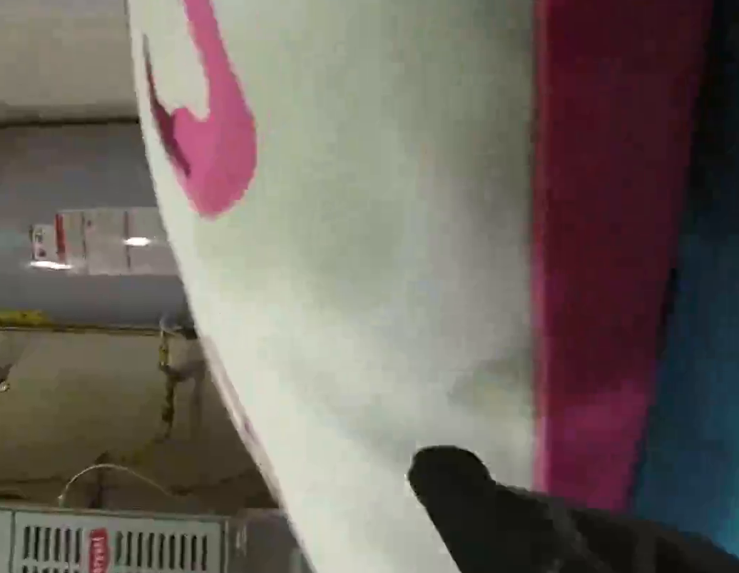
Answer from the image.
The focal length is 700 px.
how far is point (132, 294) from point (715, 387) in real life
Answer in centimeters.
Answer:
184.6 centimeters.
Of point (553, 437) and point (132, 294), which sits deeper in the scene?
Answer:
Point (132, 294).
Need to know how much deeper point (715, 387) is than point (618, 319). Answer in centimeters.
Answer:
2.8 centimeters.
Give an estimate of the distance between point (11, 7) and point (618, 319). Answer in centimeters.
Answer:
177.7 centimeters.
